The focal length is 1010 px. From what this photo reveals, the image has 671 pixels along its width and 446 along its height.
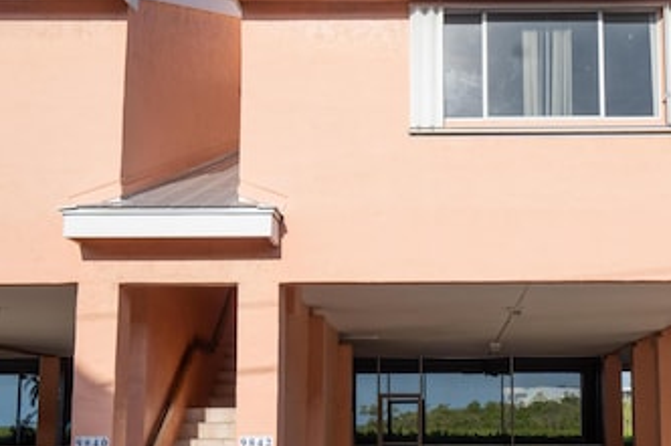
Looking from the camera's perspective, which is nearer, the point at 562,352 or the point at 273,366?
the point at 273,366

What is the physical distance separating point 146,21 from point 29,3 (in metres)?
1.18

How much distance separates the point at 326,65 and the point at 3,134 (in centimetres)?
317

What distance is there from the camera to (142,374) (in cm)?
1083

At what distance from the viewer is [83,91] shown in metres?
10.2

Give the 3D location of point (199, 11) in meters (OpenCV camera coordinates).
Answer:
(-1.63, -2.57, 12.82)

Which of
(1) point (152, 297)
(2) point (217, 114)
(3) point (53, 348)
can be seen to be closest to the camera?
(1) point (152, 297)

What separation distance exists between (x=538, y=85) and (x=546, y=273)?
186cm

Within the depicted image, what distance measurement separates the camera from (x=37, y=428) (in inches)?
863

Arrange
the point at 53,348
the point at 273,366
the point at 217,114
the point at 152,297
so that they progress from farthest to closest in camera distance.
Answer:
the point at 53,348, the point at 217,114, the point at 152,297, the point at 273,366

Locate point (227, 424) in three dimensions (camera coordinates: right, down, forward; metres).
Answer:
(-1.32, 2.49, 12.48)

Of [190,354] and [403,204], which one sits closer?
[403,204]

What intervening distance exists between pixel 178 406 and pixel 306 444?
5.57ft

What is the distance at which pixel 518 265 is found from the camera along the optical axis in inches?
365

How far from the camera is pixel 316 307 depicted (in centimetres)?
1289

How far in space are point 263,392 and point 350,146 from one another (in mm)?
2470

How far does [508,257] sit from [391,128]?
5.51 feet

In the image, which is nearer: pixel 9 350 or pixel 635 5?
pixel 635 5

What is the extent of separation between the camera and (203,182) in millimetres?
11045

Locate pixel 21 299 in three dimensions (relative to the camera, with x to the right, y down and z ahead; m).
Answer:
(-3.65, 0.92, 12.27)

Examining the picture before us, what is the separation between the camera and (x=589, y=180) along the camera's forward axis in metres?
9.33

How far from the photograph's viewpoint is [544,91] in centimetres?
973

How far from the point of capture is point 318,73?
393 inches
